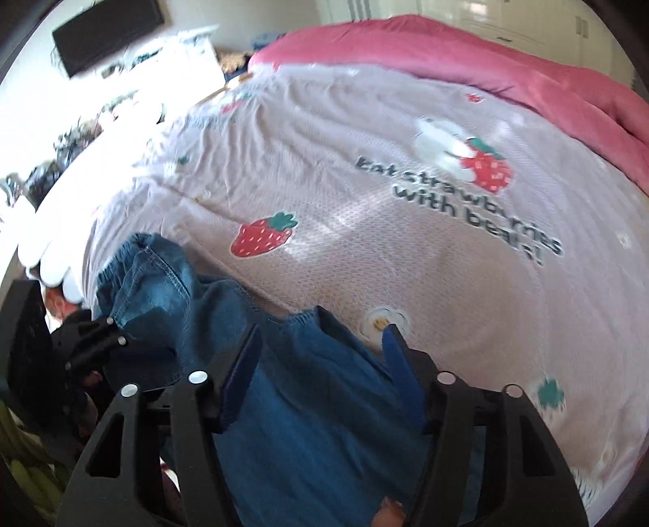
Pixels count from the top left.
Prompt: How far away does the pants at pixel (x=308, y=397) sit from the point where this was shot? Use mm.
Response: 139 mm

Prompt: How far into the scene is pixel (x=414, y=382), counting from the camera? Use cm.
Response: 7.5 cm

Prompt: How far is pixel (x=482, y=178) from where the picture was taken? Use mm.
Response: 233 mm

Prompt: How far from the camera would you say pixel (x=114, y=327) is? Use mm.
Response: 161 mm

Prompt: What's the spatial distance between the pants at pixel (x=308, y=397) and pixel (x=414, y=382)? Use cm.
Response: 8.6 cm

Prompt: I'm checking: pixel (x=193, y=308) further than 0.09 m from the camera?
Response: Yes

